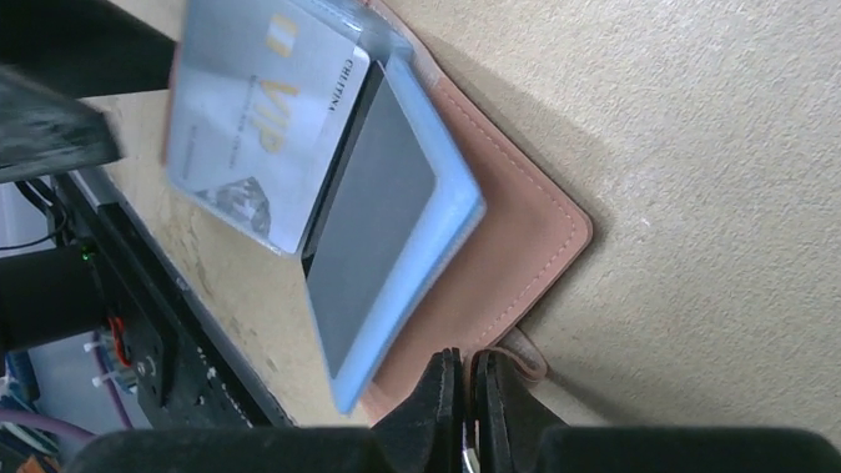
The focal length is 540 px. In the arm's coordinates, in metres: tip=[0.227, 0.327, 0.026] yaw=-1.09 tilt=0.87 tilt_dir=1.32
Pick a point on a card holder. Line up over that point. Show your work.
Card holder: pixel (503, 251)
Where the gripper would land: (513, 355)
Gap right in the picture ≈ 0.000 m
Gap up in the picture ≈ 0.033 m
Picture right, in the arm's axes = (cos(yaw), sin(yaw)) = (cos(-1.09), sin(-1.09)) = (0.462, -0.887)
Picture up, in the arm's axes = (-sin(yaw), cos(yaw)) = (0.887, 0.462)
Move = gap right × picture right + gap up × picture up = 0.000 × (0.462, -0.887) + 0.033 × (0.887, 0.462) = (0.029, 0.015) m
Target = tip + move = (0.227, 0.327) + (0.029, 0.015) = (0.256, 0.342) m
Length of the move = √(0.029² + 0.015²) = 0.033 m
Lined up already (within 0.02 m)? 0.033 ≥ 0.02, so no
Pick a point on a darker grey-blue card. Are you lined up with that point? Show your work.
Darker grey-blue card: pixel (371, 225)
Where the gripper would land: (513, 355)
Gap right in the picture ≈ -0.036 m
Gap up in the picture ≈ 0.038 m
Picture right, in the arm's axes = (cos(yaw), sin(yaw)) = (cos(-1.09), sin(-1.09)) = (0.462, -0.887)
Picture up, in the arm's axes = (-sin(yaw), cos(yaw)) = (0.887, 0.462)
Move = gap right × picture right + gap up × picture up = -0.036 × (0.462, -0.887) + 0.038 × (0.887, 0.462) = (0.017, 0.049) m
Target = tip + move = (0.227, 0.327) + (0.017, 0.049) = (0.244, 0.376) m
Length of the move = √(0.017² + 0.049²) = 0.052 m
Lined up (within 0.02 m)? 0.052 ≥ 0.02, so no
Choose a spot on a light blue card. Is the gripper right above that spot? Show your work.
Light blue card: pixel (260, 125)
Where the gripper would land: (513, 355)
Gap right in the picture ≈ -0.080 m
Gap up in the picture ≈ 0.068 m
Picture right, in the arm's axes = (cos(yaw), sin(yaw)) = (cos(-1.09), sin(-1.09)) = (0.462, -0.887)
Picture up, in the arm's axes = (-sin(yaw), cos(yaw)) = (0.887, 0.462)
Move = gap right × picture right + gap up × picture up = -0.080 × (0.462, -0.887) + 0.068 × (0.887, 0.462) = (0.023, 0.102) m
Target = tip + move = (0.227, 0.327) + (0.023, 0.102) = (0.250, 0.429) m
Length of the move = √(0.023² + 0.102²) = 0.105 m
Lined up (within 0.02 m)? 0.105 ≥ 0.02, so no
